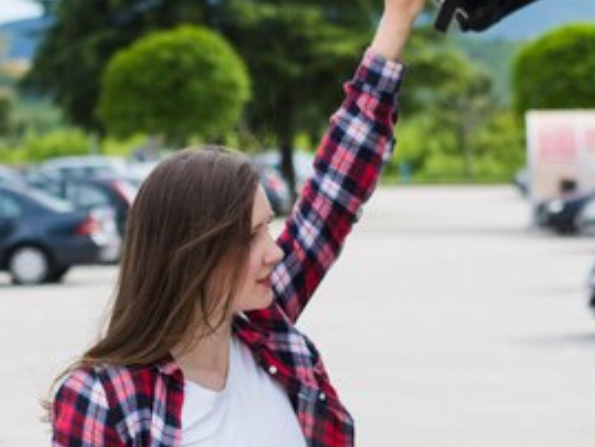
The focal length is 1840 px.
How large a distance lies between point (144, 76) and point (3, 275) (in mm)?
23553

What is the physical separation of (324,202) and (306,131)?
6165 cm

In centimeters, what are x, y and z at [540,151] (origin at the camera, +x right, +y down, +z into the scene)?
(476, -141, 3581)

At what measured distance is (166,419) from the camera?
8.50 feet

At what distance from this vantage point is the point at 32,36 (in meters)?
67.9

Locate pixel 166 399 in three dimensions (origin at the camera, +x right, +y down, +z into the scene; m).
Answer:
(-0.18, 0.25, 2.60)

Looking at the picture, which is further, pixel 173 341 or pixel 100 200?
pixel 100 200

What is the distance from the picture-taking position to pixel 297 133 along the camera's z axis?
212 feet

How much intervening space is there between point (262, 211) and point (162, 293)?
0.19m

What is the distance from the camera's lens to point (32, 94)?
66.9m

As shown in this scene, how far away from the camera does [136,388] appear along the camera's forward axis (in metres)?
2.60

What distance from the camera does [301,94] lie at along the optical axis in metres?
62.9

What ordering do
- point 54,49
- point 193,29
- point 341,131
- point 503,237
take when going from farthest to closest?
point 54,49 > point 193,29 > point 503,237 > point 341,131

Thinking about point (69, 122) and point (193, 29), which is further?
point (69, 122)

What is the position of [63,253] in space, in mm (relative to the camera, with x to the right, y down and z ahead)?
(-3283, 422, 26093)

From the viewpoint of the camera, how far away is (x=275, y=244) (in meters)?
2.79

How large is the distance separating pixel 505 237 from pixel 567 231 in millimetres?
1606

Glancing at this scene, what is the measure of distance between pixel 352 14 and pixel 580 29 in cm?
1197

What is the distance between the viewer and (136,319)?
103 inches

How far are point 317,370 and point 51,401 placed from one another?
0.42 m

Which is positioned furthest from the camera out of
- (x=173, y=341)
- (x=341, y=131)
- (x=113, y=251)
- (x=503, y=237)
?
(x=503, y=237)

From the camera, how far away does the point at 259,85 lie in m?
62.3

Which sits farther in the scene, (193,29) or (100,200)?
(193,29)
